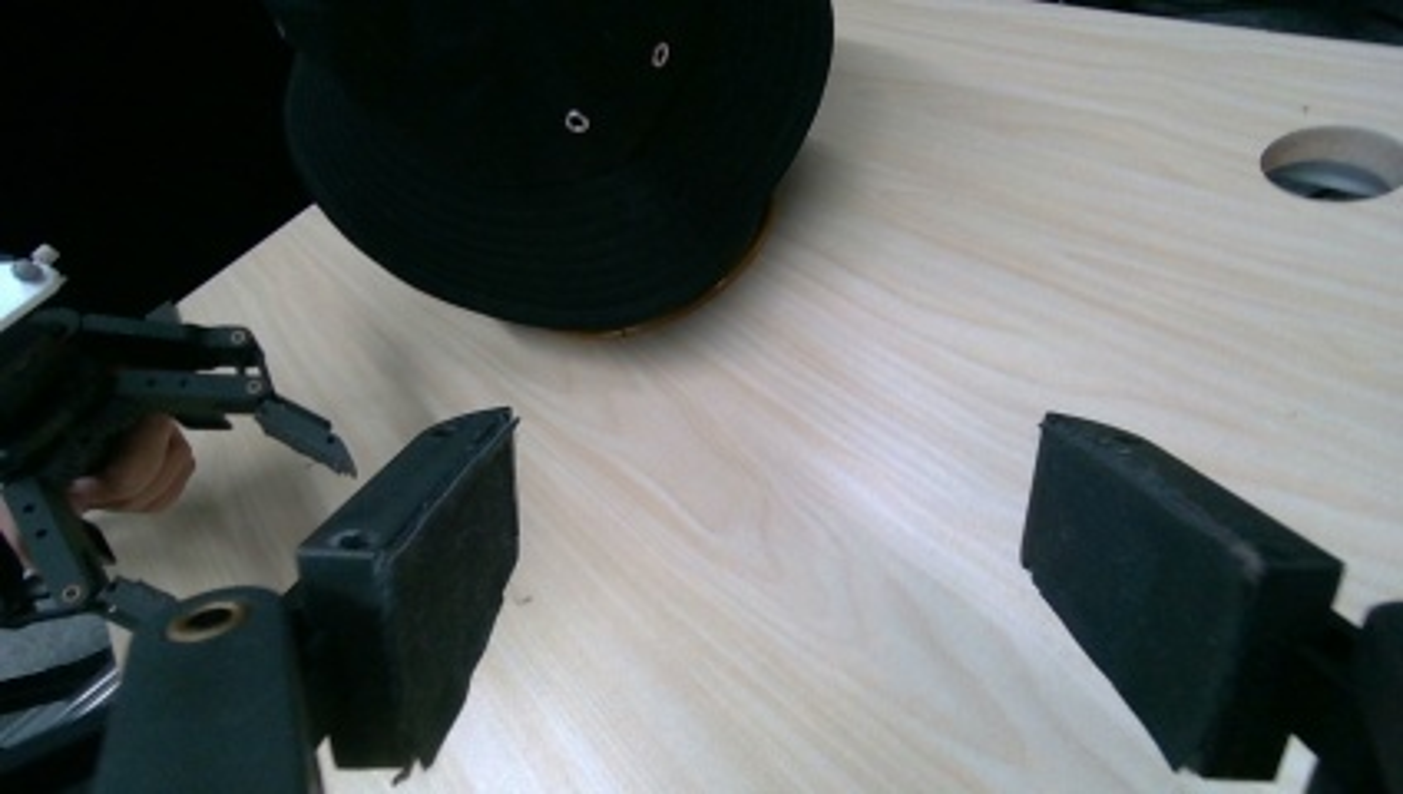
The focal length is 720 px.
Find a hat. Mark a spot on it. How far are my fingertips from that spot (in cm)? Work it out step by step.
Where the fingertips would meet: pixel (757, 438), depth: about 11.2 cm
Hat: pixel (547, 143), depth: about 26.0 cm
Forward = object depth - fingertip depth = 26.0 - 11.2 = 14.8 cm
Right of the fingertips: about -6.4 cm
Down from the fingertips: about -9.8 cm
Distance = sqrt(forward^2 + right^2 + down^2) = sqrt(14.8^2 + (-6.4)^2 + (-9.8)^2) = 18.9 cm
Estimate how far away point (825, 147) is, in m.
0.407
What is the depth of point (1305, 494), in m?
0.227
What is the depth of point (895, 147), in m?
0.387
